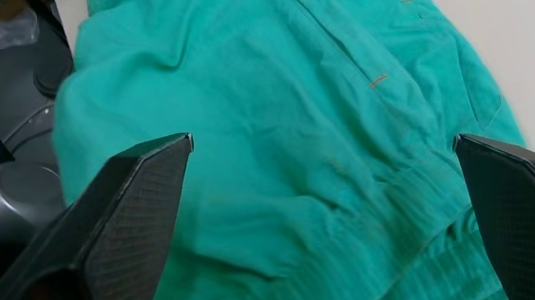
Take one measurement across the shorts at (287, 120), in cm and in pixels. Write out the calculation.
True span ≈ 23.1 cm
Opposite edges: (54, 120), (515, 120)
Span in the image = 515 - 54 = 461 px
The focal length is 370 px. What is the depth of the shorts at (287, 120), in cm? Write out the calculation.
Distance from the camera = focal length × true span / span in the image = 370 × 23.1 / 461 = 18.5 cm
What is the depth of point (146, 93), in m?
0.220
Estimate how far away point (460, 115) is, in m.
0.190
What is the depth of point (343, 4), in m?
0.275
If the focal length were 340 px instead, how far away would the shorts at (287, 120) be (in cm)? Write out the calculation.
Distance from the camera = focal length × true span / span in the image = 340 × 23.1 / 461 = 17.0 cm
